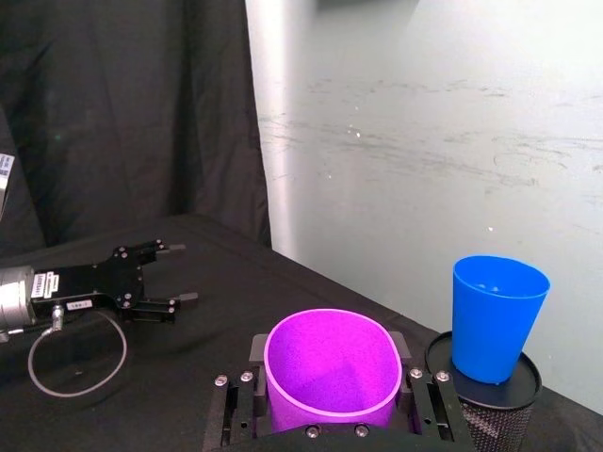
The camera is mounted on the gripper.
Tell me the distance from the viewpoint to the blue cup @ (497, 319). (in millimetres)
about 247mm
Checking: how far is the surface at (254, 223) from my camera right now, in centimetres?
about 102.8cm
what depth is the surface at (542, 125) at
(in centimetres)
about 57.9cm
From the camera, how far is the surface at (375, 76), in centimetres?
about 76.9cm
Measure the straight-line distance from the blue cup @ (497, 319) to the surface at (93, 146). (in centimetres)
about 78.4cm
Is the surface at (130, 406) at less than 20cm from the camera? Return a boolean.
false
